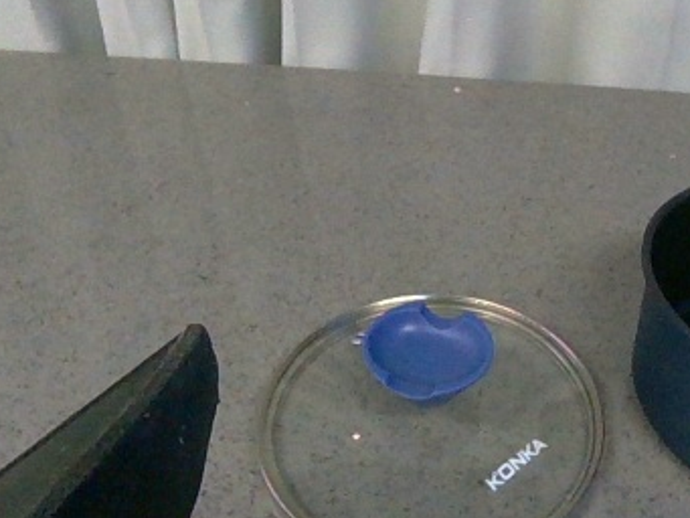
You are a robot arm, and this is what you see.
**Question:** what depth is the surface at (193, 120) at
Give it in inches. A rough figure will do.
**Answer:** 27 in

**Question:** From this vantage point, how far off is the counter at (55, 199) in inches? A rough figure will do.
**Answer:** 24 in

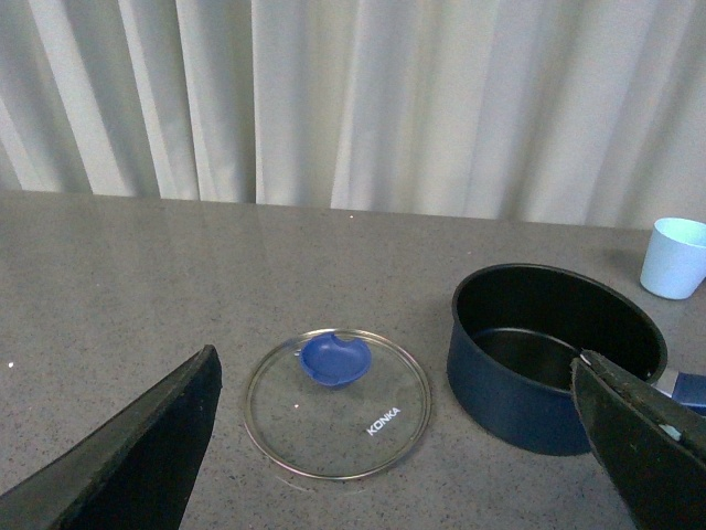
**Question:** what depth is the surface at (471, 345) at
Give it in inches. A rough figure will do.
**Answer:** 14 in

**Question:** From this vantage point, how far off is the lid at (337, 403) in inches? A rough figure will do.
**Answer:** 16 in

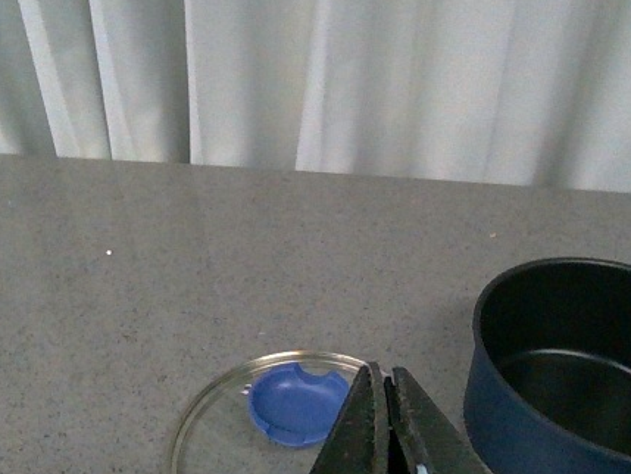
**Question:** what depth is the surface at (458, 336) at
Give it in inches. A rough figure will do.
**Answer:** 18 in

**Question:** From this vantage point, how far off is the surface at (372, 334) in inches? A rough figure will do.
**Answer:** 18 in

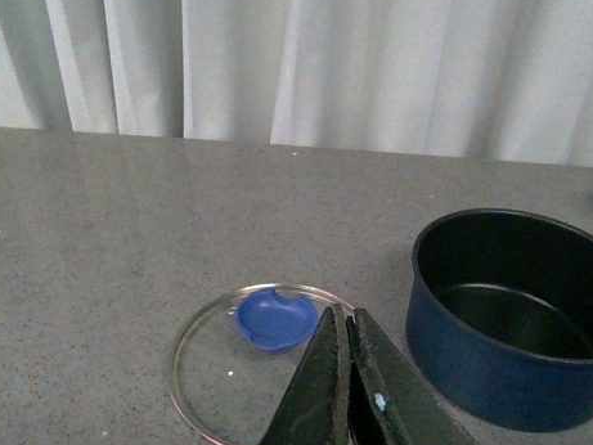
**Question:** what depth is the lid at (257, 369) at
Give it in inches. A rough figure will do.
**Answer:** 16 in

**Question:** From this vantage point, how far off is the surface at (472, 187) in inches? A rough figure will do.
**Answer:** 26 in

